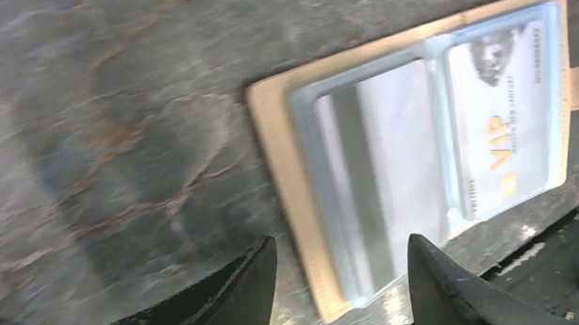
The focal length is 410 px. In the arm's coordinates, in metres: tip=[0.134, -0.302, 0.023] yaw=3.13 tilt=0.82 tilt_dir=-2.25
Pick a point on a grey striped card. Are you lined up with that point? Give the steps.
Grey striped card: at (377, 165)
Spot straight below the gripper: (320, 234)
Gap right in the picture ≈ 0.022 m
Gap up in the picture ≈ 0.026 m
Picture right, in the arm's axes = (cos(yaw), sin(yaw)) = (cos(3.13), sin(3.13)) = (-1.000, 0.012)
Picture up, in the arm's axes = (-sin(yaw), cos(yaw)) = (-0.012, -1.000)
Move = gap right × picture right + gap up × picture up = 0.022 × (-1.000, 0.012) + 0.026 × (-0.012, -1.000) = (-0.022, -0.026) m
Target = tip + move = (0.134, -0.302) + (-0.022, -0.026) = (0.112, -0.328) m
Length of the move = √((-0.022)² + (-0.026)²) = 0.034 m
Lined up (within 0.02 m)? 0.034 ≥ 0.02, so no
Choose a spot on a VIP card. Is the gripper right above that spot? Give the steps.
VIP card: at (505, 127)
Spot straight below the gripper: (320, 234)
Gap right in the picture ≈ 0.097 m
Gap up in the picture ≈ 0.036 m
Picture right, in the arm's axes = (cos(yaw), sin(yaw)) = (cos(3.13), sin(3.13)) = (-1.000, 0.012)
Picture up, in the arm's axes = (-sin(yaw), cos(yaw)) = (-0.012, -1.000)
Move = gap right × picture right + gap up × picture up = 0.097 × (-1.000, 0.012) + 0.036 × (-0.012, -1.000) = (-0.097, -0.035) m
Target = tip + move = (0.134, -0.302) + (-0.097, -0.035) = (0.037, -0.337) m
Length of the move = √((-0.097)² + (-0.035)²) = 0.103 m
Lined up (within 0.02 m)? 0.103 ≥ 0.02, so no
